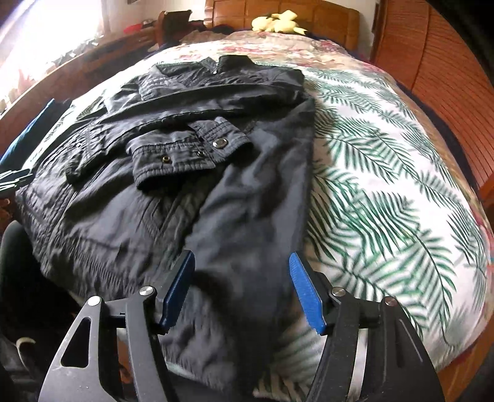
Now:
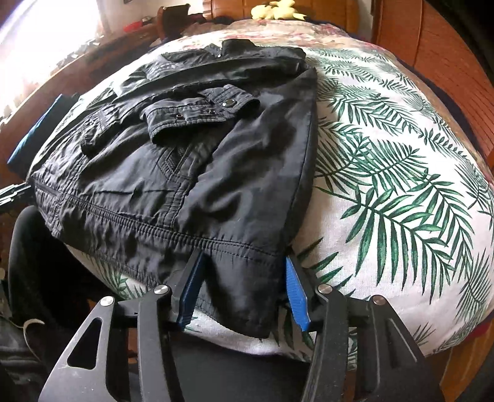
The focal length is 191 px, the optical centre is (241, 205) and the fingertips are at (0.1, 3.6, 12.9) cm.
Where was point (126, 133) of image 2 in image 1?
[111, 169]
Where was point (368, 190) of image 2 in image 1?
[356, 254]
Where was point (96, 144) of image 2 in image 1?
[81, 175]
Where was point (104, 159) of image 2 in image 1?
[89, 199]
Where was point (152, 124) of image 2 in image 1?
[138, 168]
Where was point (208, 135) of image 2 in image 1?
[196, 186]
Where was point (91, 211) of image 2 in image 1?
[79, 257]
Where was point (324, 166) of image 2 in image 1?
[313, 230]
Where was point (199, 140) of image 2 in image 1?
[187, 191]
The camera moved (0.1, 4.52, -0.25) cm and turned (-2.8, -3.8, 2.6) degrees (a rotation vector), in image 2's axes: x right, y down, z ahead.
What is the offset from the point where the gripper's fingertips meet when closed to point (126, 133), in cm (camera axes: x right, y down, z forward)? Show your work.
Same point in image 1: (111, 169)
Lens distortion: too large to triangulate
Depth by eye ≈ 19.5 cm
Right of the camera ≈ -14.4 cm
Down from the camera ≈ -8.9 cm
Offset = (right, down, depth) − fingertips = (-14.4, -8.9, 19.5) − (0.1, 3.6, 12.9) = (-14.5, -12.5, 6.6) cm
Between the fingers? no
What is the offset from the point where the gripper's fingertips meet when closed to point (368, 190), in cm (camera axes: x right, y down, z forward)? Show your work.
Same point in image 1: (356, 254)
Lens distortion: too large to triangulate
Depth by eye ≈ 14.0 cm
Right of the camera ≈ 11.3 cm
Down from the camera ≈ -1.2 cm
Offset = (right, down, depth) − fingertips = (11.3, -1.2, 14.0) − (0.1, 3.6, 12.9) = (11.2, -4.8, 1.1) cm
Between the fingers? no
